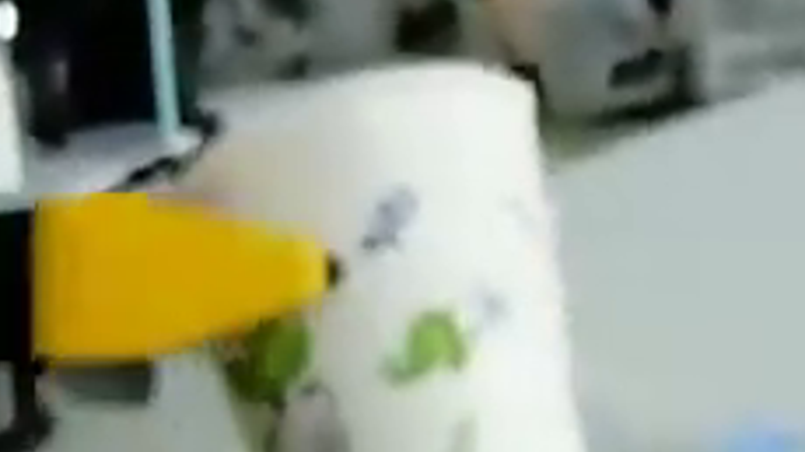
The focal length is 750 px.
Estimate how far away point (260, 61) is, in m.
4.874
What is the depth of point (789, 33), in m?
2.372
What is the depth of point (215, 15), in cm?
487.8
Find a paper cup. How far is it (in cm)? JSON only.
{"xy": [407, 408], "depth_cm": 12.0}
